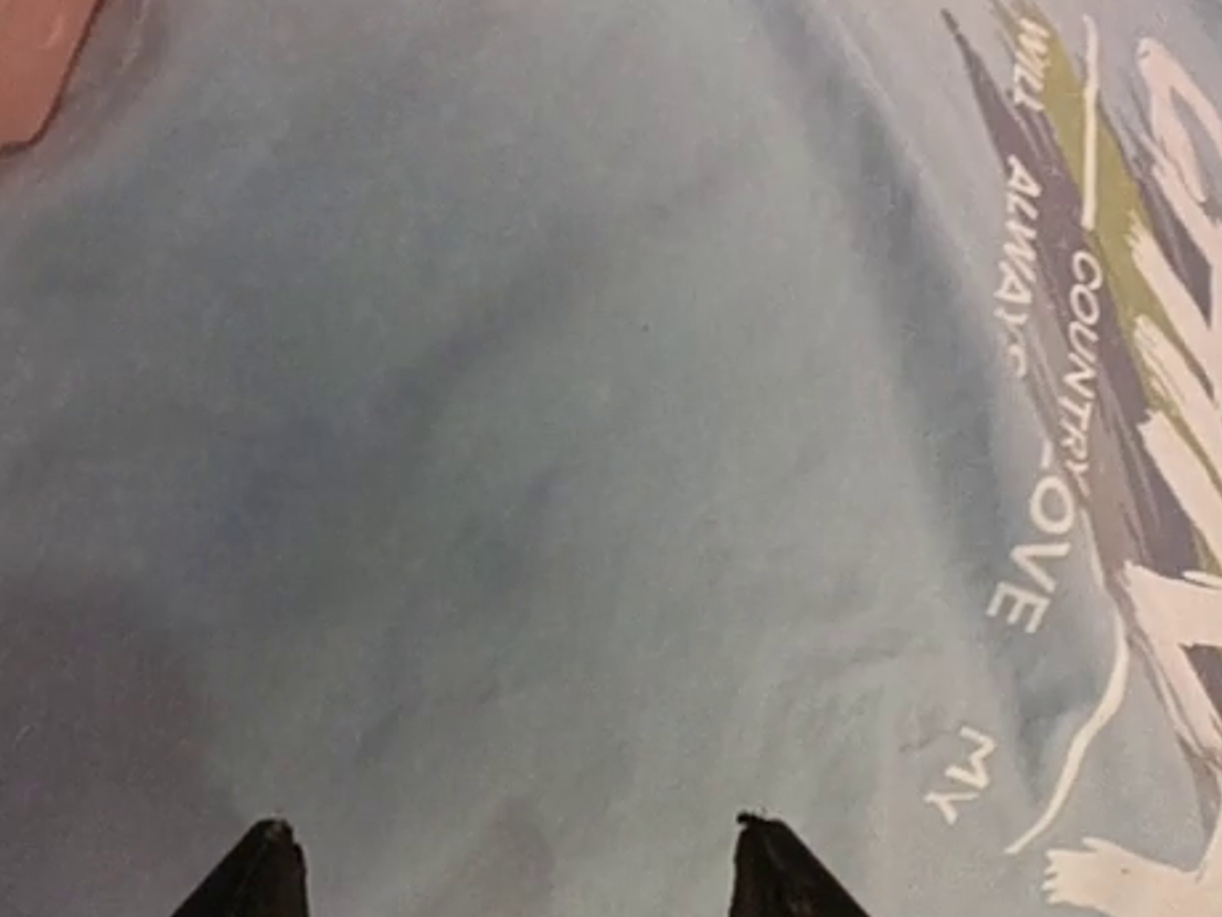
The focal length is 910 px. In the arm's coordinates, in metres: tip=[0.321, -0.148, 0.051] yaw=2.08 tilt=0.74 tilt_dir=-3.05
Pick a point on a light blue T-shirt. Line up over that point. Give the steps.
Light blue T-shirt: pixel (660, 309)
Spot straight below the gripper: (419, 787)
Offset right in the picture ≈ 0.045 m
Offset up in the picture ≈ 0.085 m
Picture right, in the arm's axes = (cos(yaw), sin(yaw)) = (cos(2.08), sin(2.08)) = (-0.487, 0.873)
Picture up, in the arm's axes = (-sin(yaw), cos(yaw)) = (-0.873, -0.487)
Move = offset right × picture right + offset up × picture up = 0.045 × (-0.487, 0.873) + 0.085 × (-0.873, -0.487) = (-0.096, -0.002) m
New position = tip + move = (0.321, -0.148) + (-0.096, -0.002) = (0.225, -0.150) m
Length of the move = √((-0.096)² + (-0.002)²) = 0.096 m
Already lined up (within 0.02 m)? 0.096 ≥ 0.02, so no
